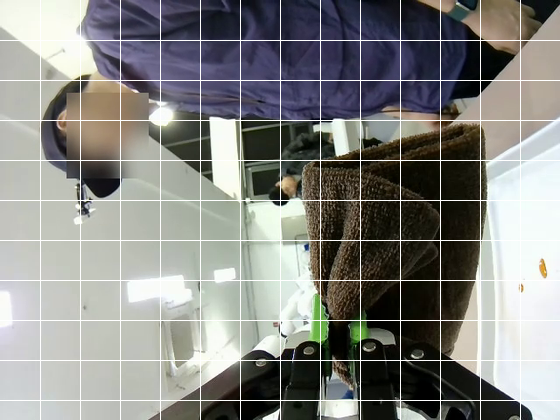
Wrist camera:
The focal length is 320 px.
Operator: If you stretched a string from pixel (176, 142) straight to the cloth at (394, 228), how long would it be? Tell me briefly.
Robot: I'd say 7.17m.
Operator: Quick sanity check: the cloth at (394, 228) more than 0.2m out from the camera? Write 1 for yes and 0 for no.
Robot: 0
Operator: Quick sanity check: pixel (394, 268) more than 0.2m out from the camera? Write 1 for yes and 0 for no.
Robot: 0
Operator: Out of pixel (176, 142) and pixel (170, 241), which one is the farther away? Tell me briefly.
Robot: I think pixel (176, 142).
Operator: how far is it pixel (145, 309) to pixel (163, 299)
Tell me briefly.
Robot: Best guess: 0.33m.
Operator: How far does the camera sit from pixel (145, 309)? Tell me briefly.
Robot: I'd estimate 2.50m.
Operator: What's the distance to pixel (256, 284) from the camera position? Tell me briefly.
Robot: It's roughly 6.20m from the lens.
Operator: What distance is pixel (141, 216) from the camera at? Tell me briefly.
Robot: 2.68m from the camera.
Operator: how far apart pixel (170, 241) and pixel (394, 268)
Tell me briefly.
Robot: Estimated: 3.27m.
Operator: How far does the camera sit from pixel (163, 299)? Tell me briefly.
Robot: The camera is 2.83m from pixel (163, 299).
